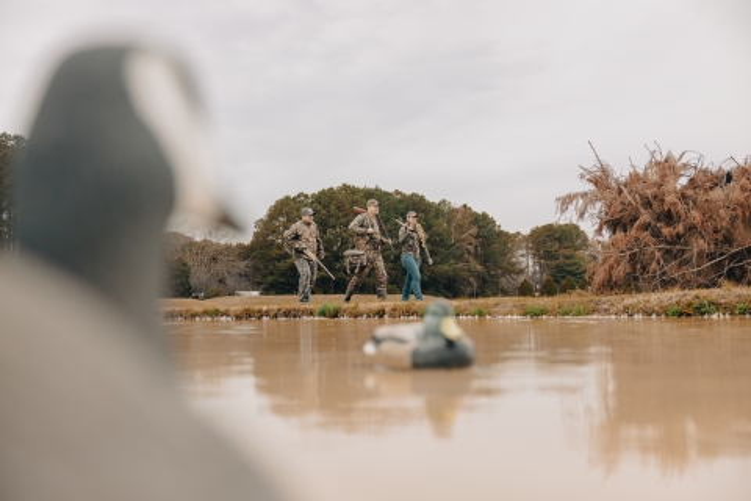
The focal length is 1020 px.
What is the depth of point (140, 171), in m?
2.261
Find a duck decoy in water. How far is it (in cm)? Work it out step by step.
Position in the image: (423, 342)
Opposite edges: (363, 349), (468, 338)
Size in pixels = √((468 - 363)² + (349 - 338)²) = 106 px
Actual size ≈ 32.2 cm
Distance = focal length · actual size / size in pixels = 1020 · 32.2 / 106 = 309.8 cm
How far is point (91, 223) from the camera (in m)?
2.241
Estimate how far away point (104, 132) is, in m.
2.264
